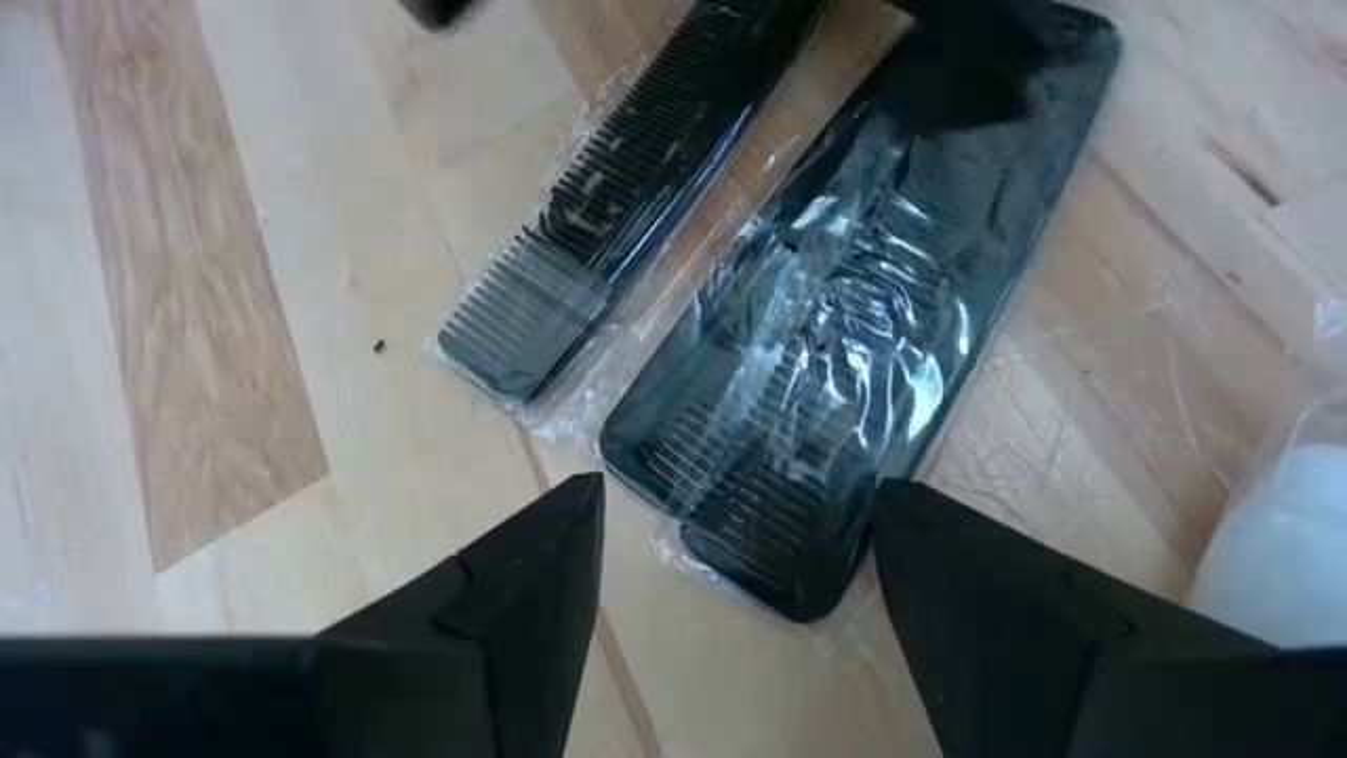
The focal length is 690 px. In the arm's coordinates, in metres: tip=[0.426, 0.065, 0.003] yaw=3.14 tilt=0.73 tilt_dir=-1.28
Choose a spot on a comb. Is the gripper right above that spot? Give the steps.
Comb: at (788, 399)
Where the gripper would land: (751, 507)
Offset right in the image: about 0.007 m
Offset up in the image: about 0.019 m
Image right, in the arm's axes = (cos(yaw), sin(yaw)) = (cos(3.14), sin(3.14)) = (-1.000, 0.002)
Image up, in the arm's axes = (-sin(yaw), cos(yaw)) = (-0.002, -1.000)
Move = offset right * image right + offset up * image up = 0.007 * (-1.000, 0.002) + 0.019 * (-0.002, -1.000) = (-0.007, -0.019) m
Target = tip + move = (0.426, 0.065) + (-0.007, -0.019) = (0.419, 0.046) m
Length of the move = sqrt((-0.007)^2 + (-0.019)^2) = 0.02025 m
Lined up (within 0.02 m)? 0.02025 >= 0.02, so no
